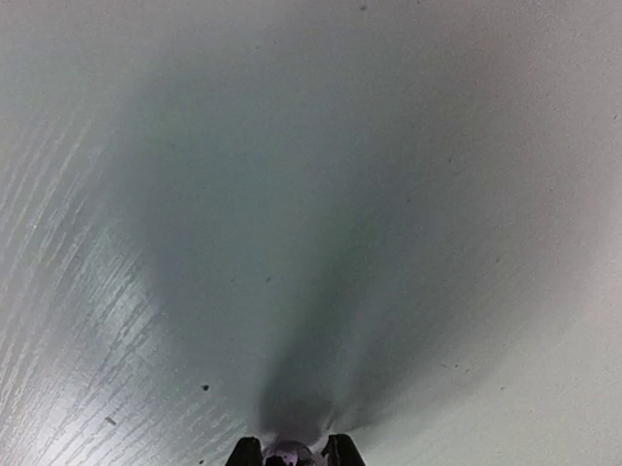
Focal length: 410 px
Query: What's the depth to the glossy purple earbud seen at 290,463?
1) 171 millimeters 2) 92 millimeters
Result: 2
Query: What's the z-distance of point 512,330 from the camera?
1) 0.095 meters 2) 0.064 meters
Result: 1
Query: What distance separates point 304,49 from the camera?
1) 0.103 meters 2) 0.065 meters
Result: 2
